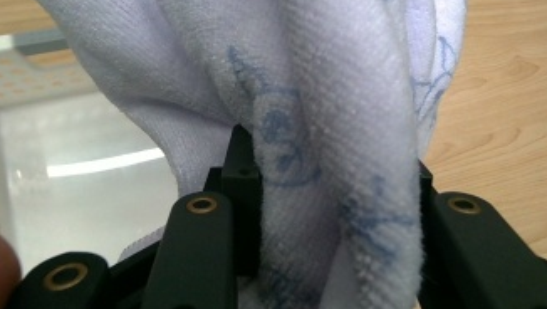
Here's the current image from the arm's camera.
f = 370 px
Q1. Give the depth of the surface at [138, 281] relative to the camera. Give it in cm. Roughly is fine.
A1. I'd estimate 7 cm.

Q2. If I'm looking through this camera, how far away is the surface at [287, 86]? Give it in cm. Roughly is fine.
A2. 8 cm.

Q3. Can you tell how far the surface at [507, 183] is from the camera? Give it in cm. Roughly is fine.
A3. The camera is 37 cm from the surface at [507, 183].

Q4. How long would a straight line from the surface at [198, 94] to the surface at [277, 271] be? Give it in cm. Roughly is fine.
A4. approx 5 cm

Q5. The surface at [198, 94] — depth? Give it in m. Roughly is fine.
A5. Estimated at 0.10 m.

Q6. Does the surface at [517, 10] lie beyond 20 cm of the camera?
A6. Yes.

